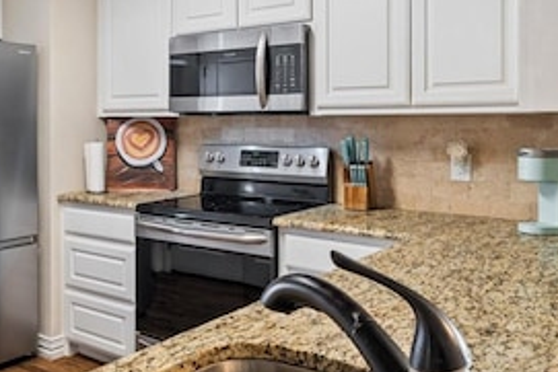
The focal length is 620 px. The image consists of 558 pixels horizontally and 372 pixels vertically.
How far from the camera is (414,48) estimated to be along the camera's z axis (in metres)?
2.61

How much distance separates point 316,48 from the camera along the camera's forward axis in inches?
110

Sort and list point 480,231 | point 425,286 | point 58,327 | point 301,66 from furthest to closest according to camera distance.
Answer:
point 58,327 → point 301,66 → point 480,231 → point 425,286

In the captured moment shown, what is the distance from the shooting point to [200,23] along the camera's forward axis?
3.03 metres

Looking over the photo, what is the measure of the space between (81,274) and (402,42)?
6.35ft

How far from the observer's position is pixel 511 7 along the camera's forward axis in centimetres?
241

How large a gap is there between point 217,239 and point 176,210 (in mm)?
306

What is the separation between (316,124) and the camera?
3.15m

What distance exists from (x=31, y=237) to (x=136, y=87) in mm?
993

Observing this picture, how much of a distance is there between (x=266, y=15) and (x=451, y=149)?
3.19 ft

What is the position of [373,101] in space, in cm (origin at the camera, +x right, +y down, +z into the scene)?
(36, -35, 269)

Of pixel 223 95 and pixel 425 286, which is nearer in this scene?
pixel 425 286

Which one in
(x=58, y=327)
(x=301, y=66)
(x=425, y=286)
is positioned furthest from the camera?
(x=58, y=327)

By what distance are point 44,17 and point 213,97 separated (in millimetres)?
1064

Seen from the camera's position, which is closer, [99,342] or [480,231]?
[480,231]

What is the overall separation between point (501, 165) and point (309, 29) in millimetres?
942

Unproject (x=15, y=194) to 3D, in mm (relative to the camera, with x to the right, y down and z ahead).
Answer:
(-1372, 51, 3058)

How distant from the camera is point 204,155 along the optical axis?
3.37 meters

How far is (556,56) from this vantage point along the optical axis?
2307 mm

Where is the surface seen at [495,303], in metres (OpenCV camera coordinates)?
(0.40, 0.22, 1.37)

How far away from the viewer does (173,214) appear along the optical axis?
2.87 meters

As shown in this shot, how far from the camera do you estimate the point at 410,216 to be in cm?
277

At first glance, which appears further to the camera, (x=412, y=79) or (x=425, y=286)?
(x=412, y=79)
